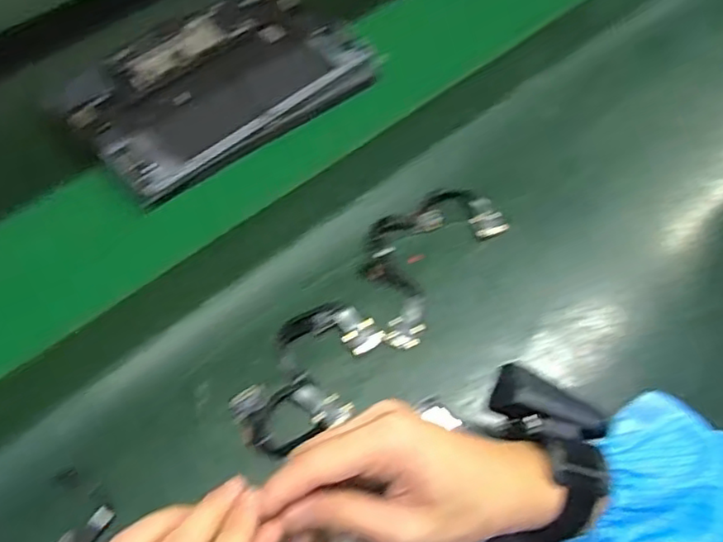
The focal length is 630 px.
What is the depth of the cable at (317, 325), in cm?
46.1
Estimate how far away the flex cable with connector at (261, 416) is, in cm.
43.4
